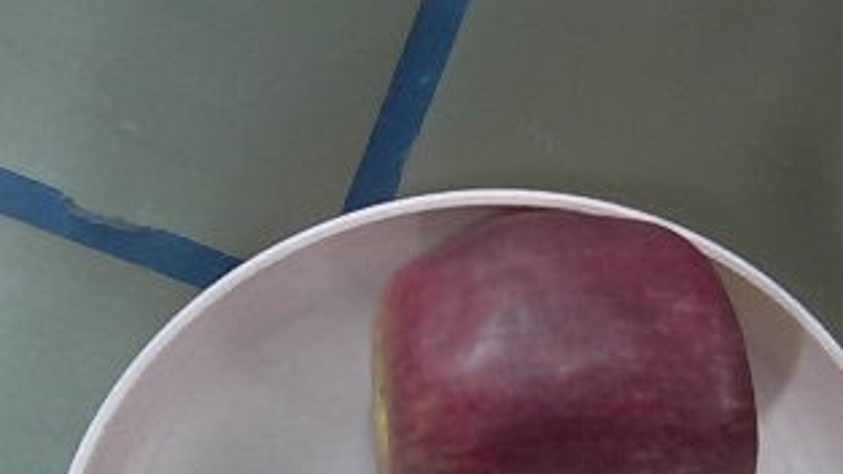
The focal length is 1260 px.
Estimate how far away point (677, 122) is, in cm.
28.2
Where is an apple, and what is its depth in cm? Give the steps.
Location: (566, 408)
Endpoints: (375, 405), (755, 405)
Apparent size = 755 - 375 = 380 px
Actual size ≈ 6.9 cm
Depth = focal length · actual size / apparent size = 1260 · 6.9 / 380 = 22.9 cm
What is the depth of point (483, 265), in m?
0.23
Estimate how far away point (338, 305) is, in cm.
27.4
